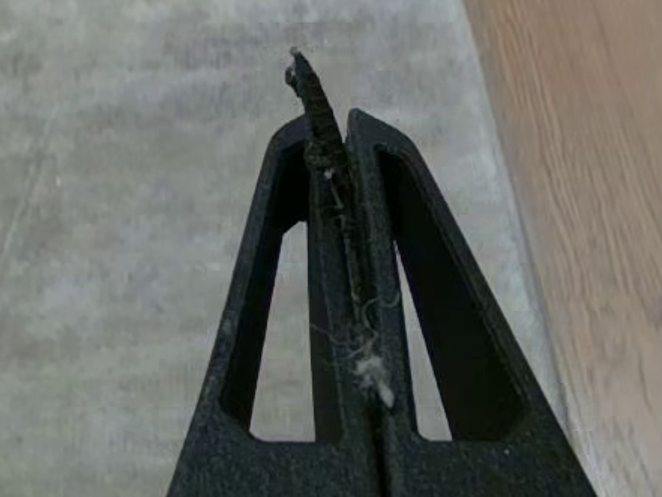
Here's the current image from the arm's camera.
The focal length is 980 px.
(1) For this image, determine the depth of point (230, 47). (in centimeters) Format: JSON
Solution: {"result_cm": 100.2}
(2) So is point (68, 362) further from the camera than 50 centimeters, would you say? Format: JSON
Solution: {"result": true}
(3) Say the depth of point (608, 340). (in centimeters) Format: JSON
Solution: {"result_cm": 84.6}
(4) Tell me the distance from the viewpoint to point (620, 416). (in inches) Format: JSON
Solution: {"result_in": 31.9}
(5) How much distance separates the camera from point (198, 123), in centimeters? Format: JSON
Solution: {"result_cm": 94.9}
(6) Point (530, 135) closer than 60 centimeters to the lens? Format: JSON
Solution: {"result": false}
